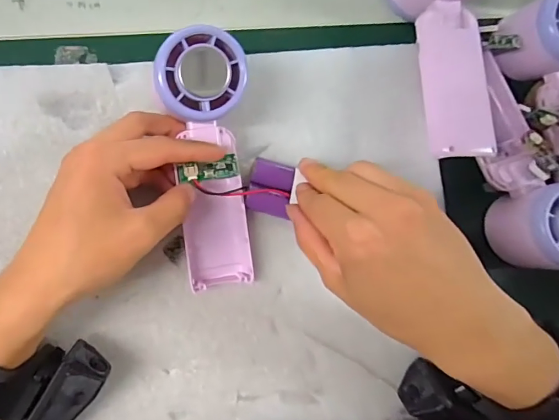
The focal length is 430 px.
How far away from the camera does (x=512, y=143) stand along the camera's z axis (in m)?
0.34

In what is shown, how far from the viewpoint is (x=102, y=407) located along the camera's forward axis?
274 mm

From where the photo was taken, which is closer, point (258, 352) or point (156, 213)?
point (156, 213)

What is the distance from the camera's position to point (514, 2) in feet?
1.20

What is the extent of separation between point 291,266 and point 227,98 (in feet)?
0.42

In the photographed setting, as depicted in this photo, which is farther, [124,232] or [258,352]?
[258,352]

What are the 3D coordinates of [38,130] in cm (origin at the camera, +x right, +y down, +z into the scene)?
(-16.7, -5.5, 26.8)

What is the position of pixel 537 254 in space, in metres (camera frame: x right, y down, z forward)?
(0.161, 0.026, 0.315)

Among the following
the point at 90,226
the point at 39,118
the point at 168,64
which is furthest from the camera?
the point at 39,118

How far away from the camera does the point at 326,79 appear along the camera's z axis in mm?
318

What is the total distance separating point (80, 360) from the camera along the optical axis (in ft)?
0.80

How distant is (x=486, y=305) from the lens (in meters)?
0.24

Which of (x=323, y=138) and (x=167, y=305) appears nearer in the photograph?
(x=167, y=305)

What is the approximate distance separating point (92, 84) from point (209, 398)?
0.744 feet

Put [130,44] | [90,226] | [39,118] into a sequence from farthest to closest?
[130,44], [39,118], [90,226]

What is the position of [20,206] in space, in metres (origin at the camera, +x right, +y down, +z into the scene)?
(-0.177, -0.002, 0.265)

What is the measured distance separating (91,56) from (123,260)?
0.16m

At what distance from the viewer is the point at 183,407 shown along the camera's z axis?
28.4cm

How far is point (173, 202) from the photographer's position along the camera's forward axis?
24.4 cm

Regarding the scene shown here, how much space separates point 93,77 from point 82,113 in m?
0.03

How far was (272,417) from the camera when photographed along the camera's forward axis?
0.965ft

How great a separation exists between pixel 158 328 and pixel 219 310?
4.3 cm

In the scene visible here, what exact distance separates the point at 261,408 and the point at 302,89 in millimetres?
220
